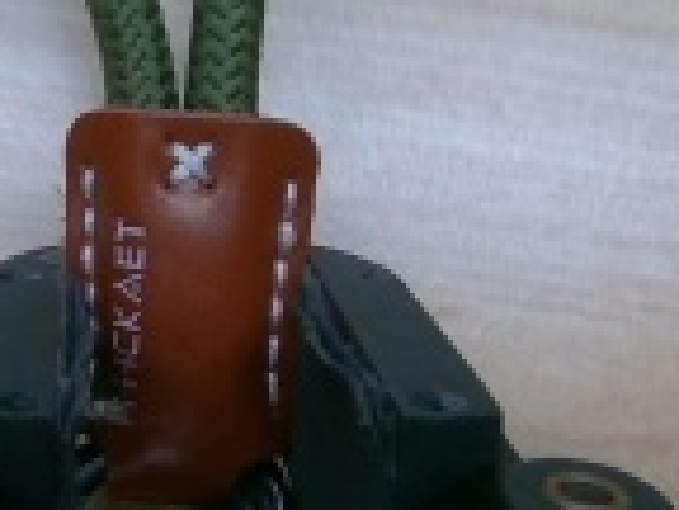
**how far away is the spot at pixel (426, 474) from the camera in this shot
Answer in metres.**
Estimated at 0.08 metres.

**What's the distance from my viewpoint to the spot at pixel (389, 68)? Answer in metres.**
0.13 metres.

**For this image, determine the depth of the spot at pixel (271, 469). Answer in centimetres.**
Looks like 9 centimetres.

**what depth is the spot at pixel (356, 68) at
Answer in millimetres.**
The camera is 125 millimetres from the spot at pixel (356, 68).

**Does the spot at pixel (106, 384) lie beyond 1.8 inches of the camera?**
yep

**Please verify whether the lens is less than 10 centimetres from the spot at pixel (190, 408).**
yep

